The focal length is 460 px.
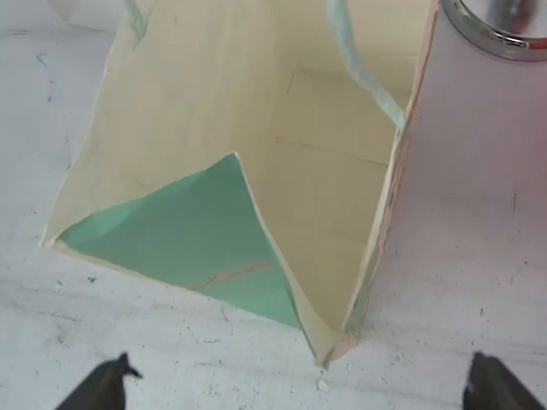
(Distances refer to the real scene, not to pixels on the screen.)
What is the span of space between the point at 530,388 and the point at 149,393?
0.276 metres

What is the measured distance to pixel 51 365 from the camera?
15.64 inches

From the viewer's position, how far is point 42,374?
1.303 feet

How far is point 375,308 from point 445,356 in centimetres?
5.7

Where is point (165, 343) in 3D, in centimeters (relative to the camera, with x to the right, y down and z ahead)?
(-8.4, 9.7, 38.6)

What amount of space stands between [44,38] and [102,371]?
0.477 metres

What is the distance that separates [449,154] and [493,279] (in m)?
0.097

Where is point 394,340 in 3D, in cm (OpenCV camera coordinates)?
(9.0, 9.1, 35.8)

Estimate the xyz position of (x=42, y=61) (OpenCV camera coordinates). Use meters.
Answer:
(-0.238, -0.140, 0.471)

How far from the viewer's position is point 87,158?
0.155 m

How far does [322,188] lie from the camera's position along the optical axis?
1.276ft

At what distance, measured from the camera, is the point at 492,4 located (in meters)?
0.383

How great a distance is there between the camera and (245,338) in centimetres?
37.6

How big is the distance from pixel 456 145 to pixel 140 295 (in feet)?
0.941

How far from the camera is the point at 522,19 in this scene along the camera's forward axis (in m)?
0.375

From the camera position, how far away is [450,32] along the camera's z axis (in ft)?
1.329

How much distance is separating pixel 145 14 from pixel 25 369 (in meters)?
0.332

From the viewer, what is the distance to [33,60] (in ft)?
1.552
